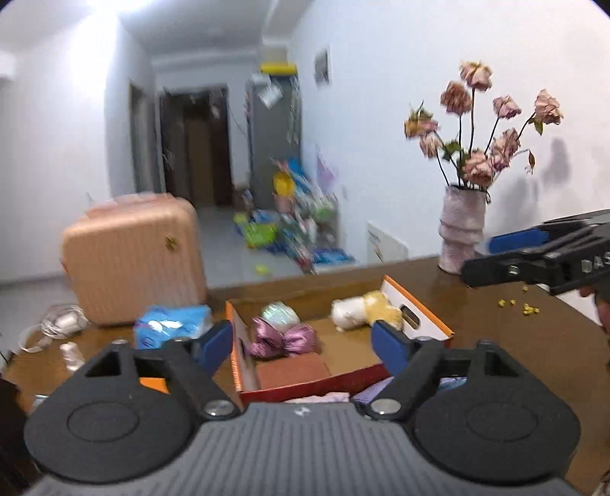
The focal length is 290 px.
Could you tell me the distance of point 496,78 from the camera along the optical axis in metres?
0.621

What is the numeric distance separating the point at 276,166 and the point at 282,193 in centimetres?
41.4

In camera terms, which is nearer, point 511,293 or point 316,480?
point 316,480

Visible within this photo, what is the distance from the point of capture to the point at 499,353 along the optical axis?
0.259ft

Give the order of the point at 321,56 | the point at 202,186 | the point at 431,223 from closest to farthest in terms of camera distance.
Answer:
1. the point at 431,223
2. the point at 321,56
3. the point at 202,186

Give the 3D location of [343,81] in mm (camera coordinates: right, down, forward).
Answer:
(277, -1219, 1731)

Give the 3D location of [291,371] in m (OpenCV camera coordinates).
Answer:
(-0.018, 0.171, 0.394)

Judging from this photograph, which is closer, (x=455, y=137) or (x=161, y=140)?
(x=455, y=137)

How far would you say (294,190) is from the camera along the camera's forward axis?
100.41 inches

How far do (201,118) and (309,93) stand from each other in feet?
7.869

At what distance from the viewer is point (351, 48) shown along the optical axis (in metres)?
1.508

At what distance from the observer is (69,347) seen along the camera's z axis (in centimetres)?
31.7

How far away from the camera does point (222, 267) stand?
258.9cm

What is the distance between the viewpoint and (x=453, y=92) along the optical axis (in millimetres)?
451

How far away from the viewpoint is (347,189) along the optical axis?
1995 mm

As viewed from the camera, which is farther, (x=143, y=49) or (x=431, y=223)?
(x=143, y=49)

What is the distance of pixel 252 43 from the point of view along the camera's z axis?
3.300m

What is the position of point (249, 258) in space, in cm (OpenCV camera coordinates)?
(-53.1, 3.8, 276.9)

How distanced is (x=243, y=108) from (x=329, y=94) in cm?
261.8

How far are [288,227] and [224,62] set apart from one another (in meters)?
3.183

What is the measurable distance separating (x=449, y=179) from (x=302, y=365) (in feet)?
3.099

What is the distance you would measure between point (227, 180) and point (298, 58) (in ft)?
8.007

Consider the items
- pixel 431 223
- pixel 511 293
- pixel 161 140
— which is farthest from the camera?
pixel 161 140
